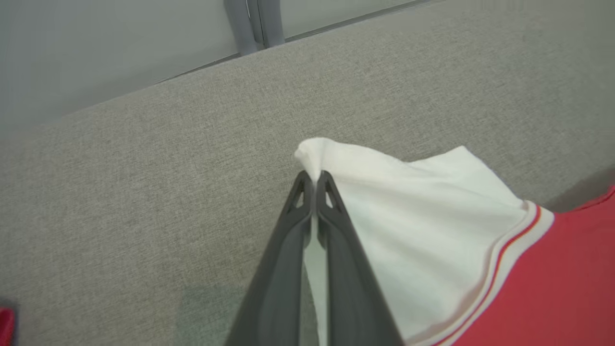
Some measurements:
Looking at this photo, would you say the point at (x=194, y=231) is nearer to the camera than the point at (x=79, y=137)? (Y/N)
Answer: Y
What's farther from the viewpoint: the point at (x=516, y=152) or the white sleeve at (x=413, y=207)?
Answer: The point at (x=516, y=152)
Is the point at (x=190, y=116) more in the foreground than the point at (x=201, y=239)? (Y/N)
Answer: N
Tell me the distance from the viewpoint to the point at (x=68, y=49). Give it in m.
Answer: About 0.392 meters
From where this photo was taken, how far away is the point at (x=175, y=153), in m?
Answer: About 0.176 meters
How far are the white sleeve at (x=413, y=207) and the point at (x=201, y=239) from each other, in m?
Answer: About 0.138 meters
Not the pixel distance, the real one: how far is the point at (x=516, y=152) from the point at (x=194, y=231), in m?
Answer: About 0.254 meters
